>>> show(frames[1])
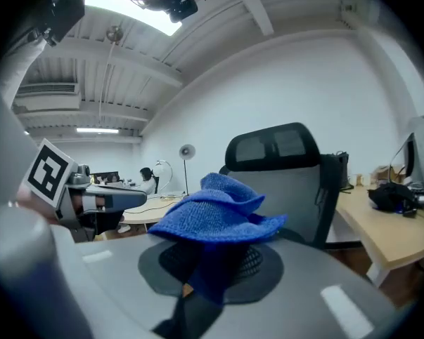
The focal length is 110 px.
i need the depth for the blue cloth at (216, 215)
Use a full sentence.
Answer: From where the picture was taken, the blue cloth at (216, 215) is about 0.082 m away.
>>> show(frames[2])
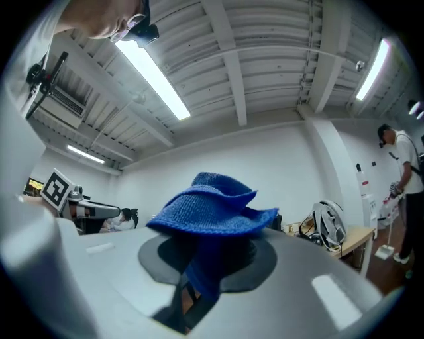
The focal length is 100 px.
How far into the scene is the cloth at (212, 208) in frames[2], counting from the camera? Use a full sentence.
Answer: Judging by eye, the cloth at (212, 208) in frames[2] is 0.080 m from the camera.
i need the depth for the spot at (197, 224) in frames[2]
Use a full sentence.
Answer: From where the picture was taken, the spot at (197, 224) in frames[2] is about 0.069 m away.
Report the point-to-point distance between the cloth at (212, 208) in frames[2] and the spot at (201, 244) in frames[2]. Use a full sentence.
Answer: From the cloth at (212, 208) in frames[2] to the spot at (201, 244) in frames[2] it is 0.039 m.
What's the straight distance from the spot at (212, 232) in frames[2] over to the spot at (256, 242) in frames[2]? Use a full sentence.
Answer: The distance from the spot at (212, 232) in frames[2] to the spot at (256, 242) in frames[2] is 0.034 m.
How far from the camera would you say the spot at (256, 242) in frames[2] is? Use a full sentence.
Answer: The distance between the lens and the spot at (256, 242) in frames[2] is 0.061 m.
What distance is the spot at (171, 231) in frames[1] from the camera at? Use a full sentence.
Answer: The spot at (171, 231) in frames[1] is at a depth of 0.067 m.
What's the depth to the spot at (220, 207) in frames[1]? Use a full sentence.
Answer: The distance from the camera to the spot at (220, 207) in frames[1] is 0.086 m.
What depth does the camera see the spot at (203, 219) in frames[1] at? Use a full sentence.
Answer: The depth of the spot at (203, 219) in frames[1] is 0.077 m.
